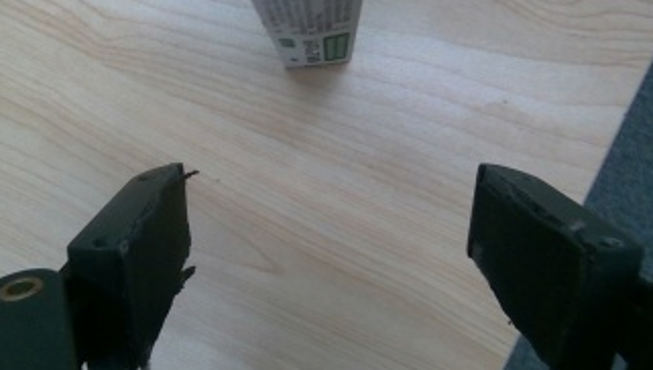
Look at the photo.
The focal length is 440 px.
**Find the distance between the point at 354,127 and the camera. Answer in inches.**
7.2 inches

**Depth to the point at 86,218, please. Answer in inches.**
7.2 inches

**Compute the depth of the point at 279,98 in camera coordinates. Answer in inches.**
7.1 inches

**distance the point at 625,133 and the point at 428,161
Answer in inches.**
32.2 inches

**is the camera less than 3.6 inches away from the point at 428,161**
no

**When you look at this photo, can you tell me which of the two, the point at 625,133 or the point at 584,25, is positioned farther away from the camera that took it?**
the point at 625,133

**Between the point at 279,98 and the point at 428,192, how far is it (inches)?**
2.8 inches

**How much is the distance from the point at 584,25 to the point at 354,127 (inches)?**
4.0 inches

